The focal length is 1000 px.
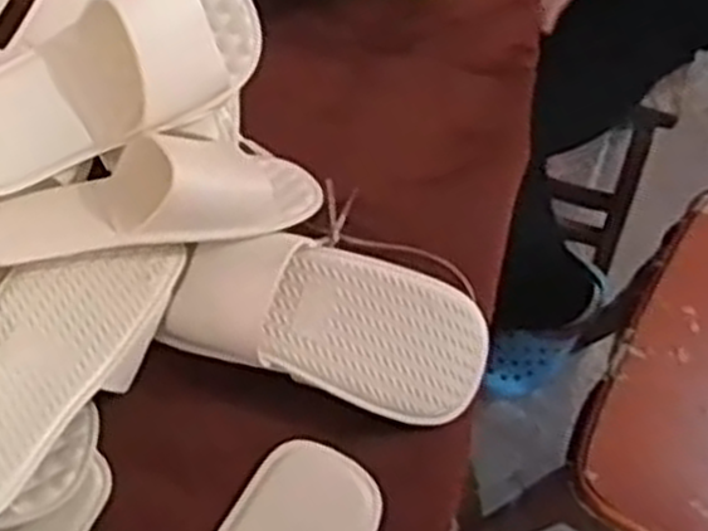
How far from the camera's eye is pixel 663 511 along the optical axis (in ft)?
3.47

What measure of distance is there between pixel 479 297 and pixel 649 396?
429 millimetres

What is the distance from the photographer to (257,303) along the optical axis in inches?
26.72

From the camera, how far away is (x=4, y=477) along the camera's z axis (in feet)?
1.90

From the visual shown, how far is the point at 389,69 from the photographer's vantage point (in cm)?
84.0

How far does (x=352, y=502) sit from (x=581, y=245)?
0.99 metres

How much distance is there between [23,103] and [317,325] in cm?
26.1

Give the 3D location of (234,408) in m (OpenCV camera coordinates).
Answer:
(-0.081, 0.095, 0.672)

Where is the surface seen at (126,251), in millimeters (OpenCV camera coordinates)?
(-156, -10, 672)

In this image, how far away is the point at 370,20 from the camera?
0.86 meters

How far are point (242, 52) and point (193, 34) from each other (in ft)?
0.15

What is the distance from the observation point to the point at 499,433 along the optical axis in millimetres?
1523

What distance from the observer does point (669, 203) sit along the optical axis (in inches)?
67.48

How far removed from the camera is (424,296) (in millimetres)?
702

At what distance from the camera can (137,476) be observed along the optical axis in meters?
0.65

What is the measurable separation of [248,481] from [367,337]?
0.12 metres

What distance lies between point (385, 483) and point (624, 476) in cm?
46.8

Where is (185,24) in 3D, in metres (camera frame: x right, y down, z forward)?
(-0.122, -0.175, 0.707)
